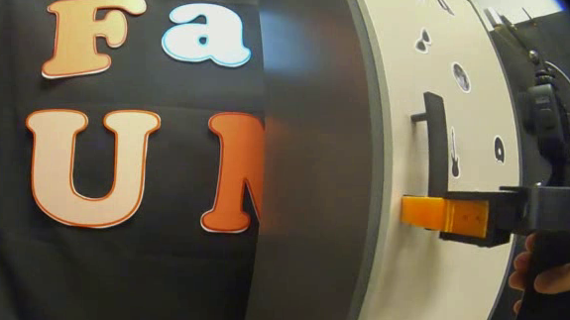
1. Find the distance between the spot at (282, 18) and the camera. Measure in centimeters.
55.6 cm.
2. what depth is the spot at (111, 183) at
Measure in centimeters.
65.4 cm.
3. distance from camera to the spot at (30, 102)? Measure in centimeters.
59.6 cm.
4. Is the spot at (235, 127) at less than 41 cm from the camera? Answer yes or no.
No.
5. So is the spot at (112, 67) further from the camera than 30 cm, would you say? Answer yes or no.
Yes.
